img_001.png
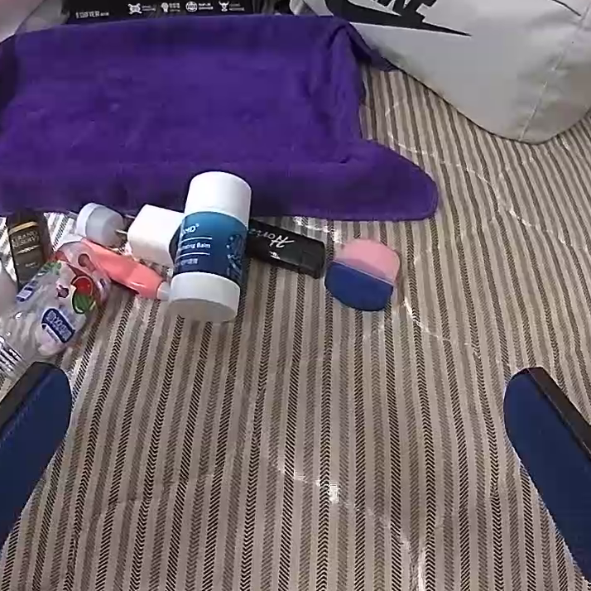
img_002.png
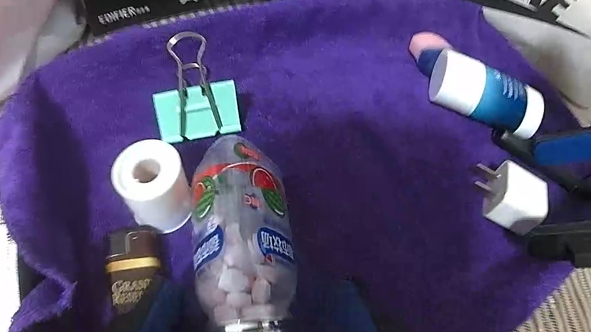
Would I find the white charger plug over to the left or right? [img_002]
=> right
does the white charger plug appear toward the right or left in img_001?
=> left
